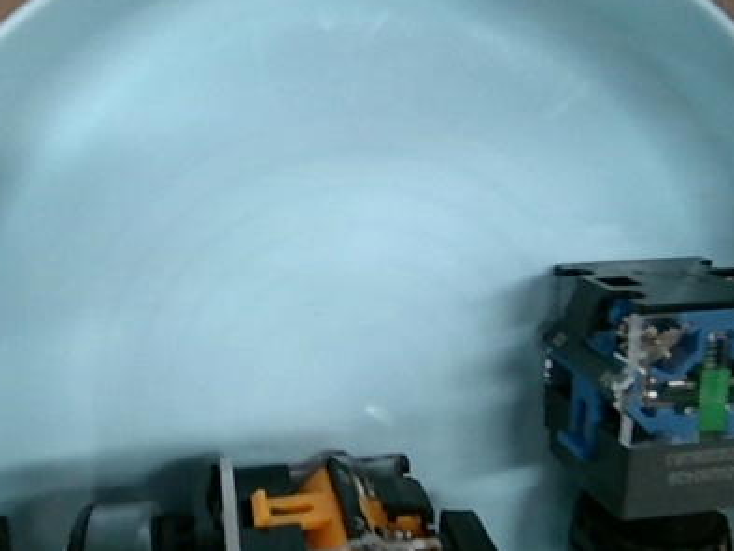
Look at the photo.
finger-to-light blue plate at column 245, row 198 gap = 7.8 centimeters
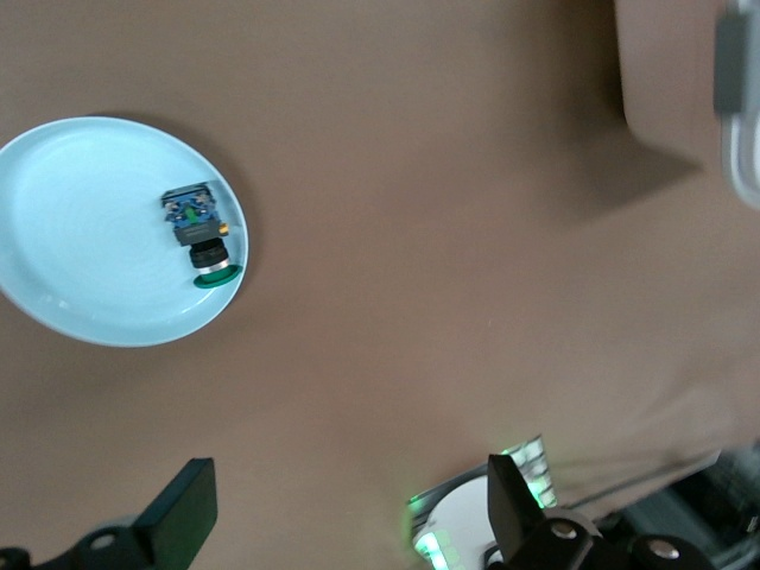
finger-to-light blue plate at column 93, row 261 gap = 31.5 centimeters
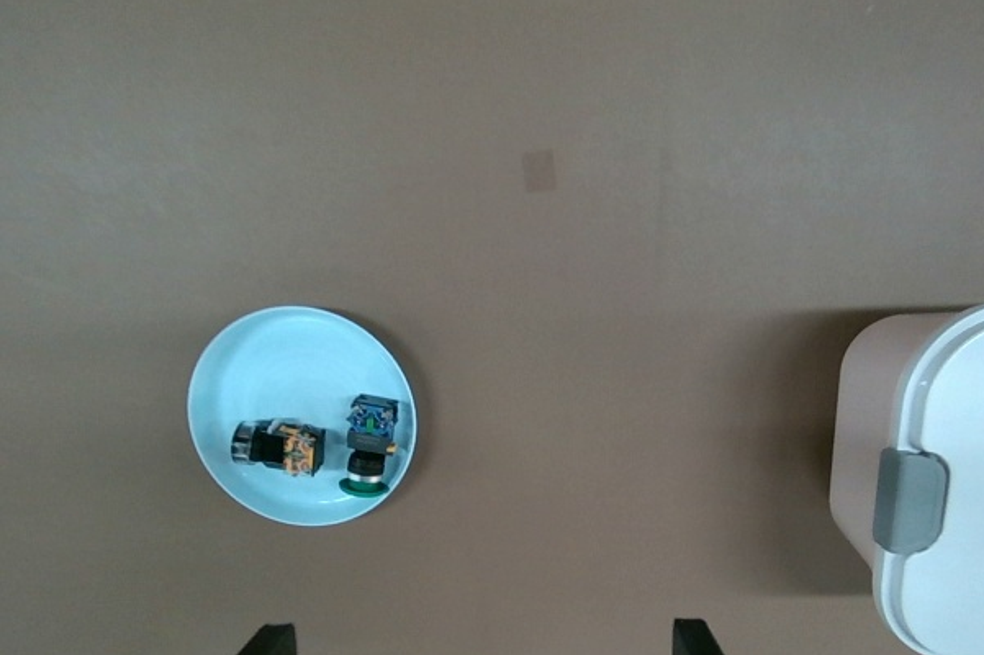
finger-to-light blue plate at column 288, row 362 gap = 41.4 centimeters
